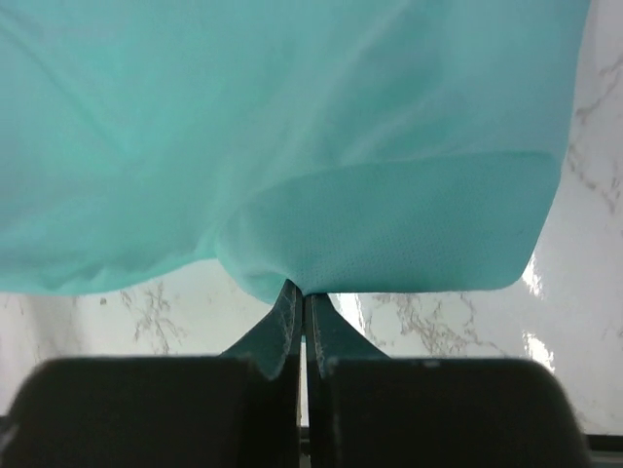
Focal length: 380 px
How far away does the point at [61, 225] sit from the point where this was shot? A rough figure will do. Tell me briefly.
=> Looking through the camera, the point at [61, 225] is about 38 cm away.
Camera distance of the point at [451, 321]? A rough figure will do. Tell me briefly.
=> The point at [451, 321] lies at roughly 28 cm from the camera.
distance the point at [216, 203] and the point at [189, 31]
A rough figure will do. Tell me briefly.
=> A string stretched from the point at [216, 203] to the point at [189, 31] would measure 14 cm.
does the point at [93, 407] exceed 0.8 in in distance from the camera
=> Yes
